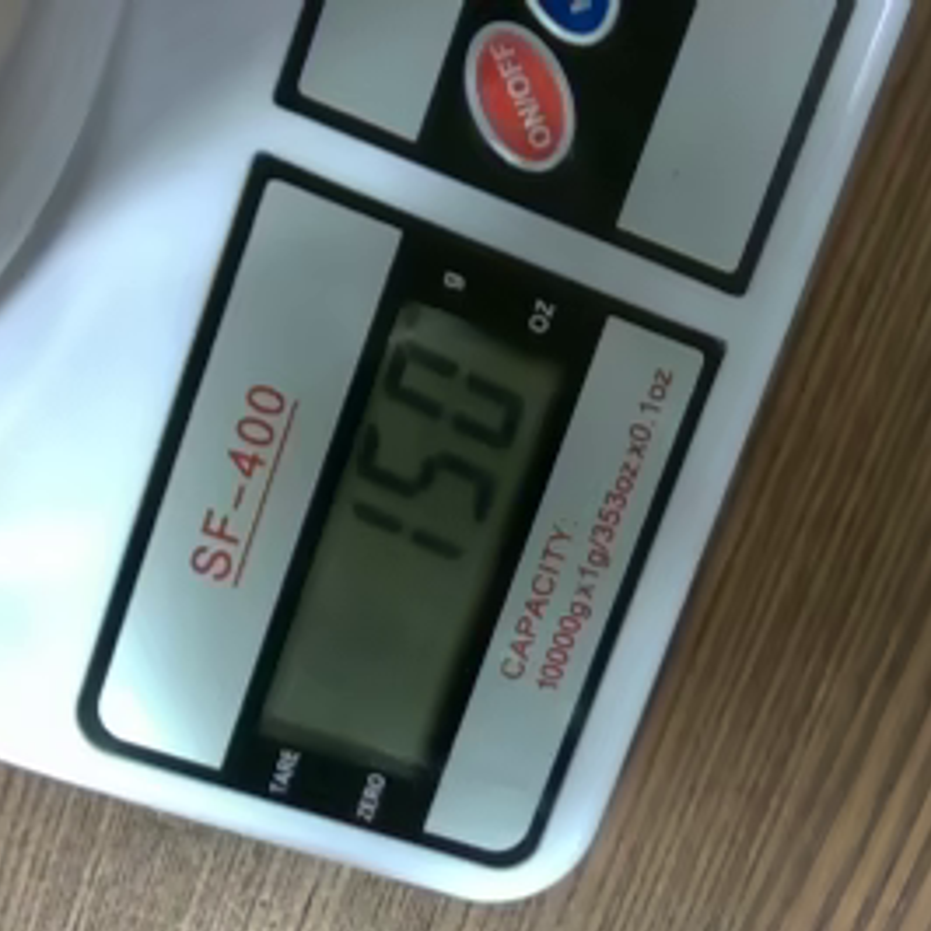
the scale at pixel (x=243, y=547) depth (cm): 12.7
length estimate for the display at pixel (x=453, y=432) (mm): 51
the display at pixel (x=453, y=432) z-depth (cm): 12.9
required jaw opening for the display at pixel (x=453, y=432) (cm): 2.0
